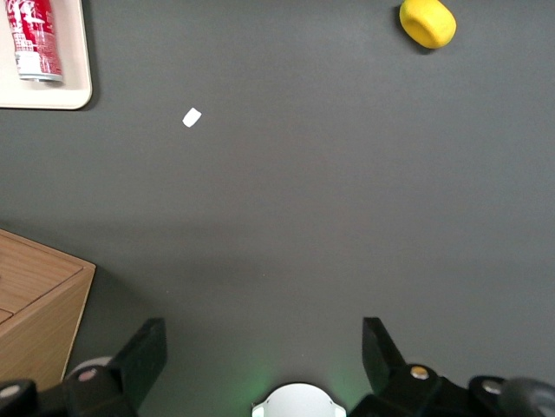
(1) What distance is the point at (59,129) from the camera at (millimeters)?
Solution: It's about 536 millimeters away.
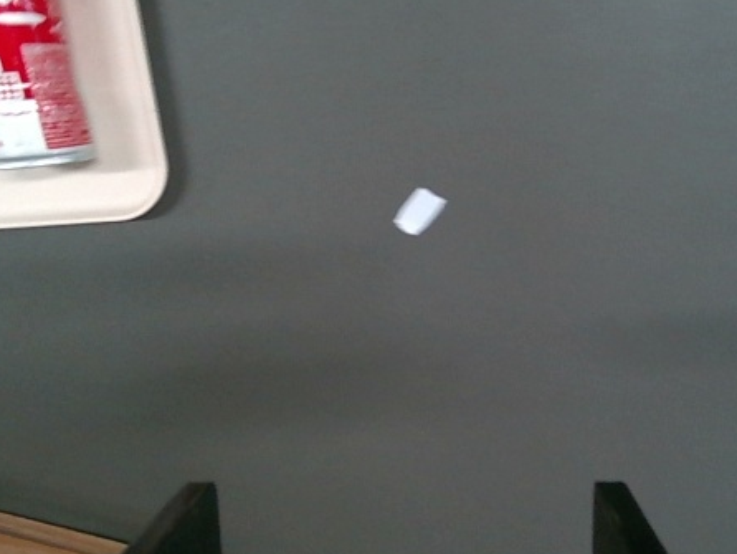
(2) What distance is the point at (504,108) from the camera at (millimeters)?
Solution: It's about 381 millimeters away.
